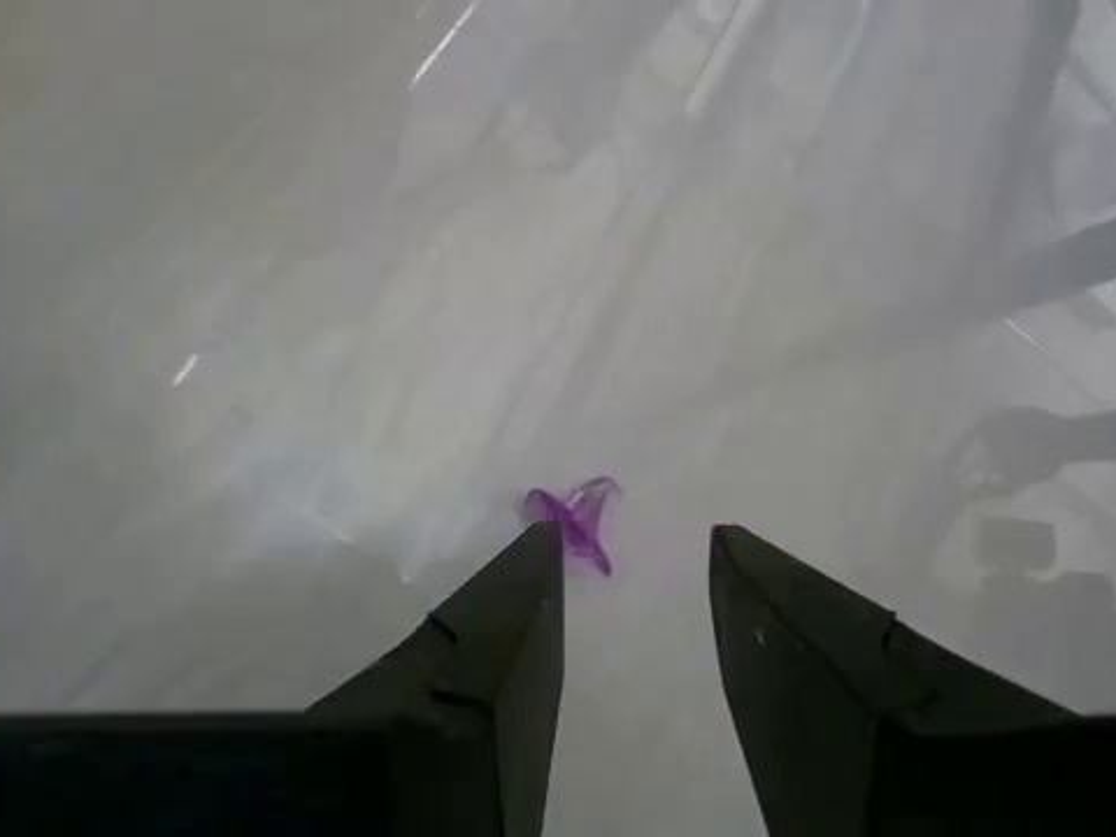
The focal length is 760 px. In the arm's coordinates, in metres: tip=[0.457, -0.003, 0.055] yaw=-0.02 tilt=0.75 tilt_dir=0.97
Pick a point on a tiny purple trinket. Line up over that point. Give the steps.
Tiny purple trinket: at (577, 517)
Where the gripper would land: (504, 578)
Error right in the image ≈ 0.016 m
Error up in the image ≈ 0.013 m
Image right, in the arm's axes = (cos(yaw), sin(yaw)) = (cos(-0.02), sin(-0.02)) = (1.000, -0.020)
Image up, in the arm's axes = (-sin(yaw), cos(yaw)) = (0.020, 1.000)
Move = error right × image right + error up × image up = 0.016 × (1.000, -0.020) + 0.013 × (0.020, 1.000) = (0.016, 0.013) m
New position = tip + move = (0.457, -0.003) + (0.016, 0.013) = (0.473, 0.010) m
Distance to move = √(0.016² + 0.013²) = 0.021 m
Lined up already (within 0.02 m)? 0.021 ≥ 0.02, so no
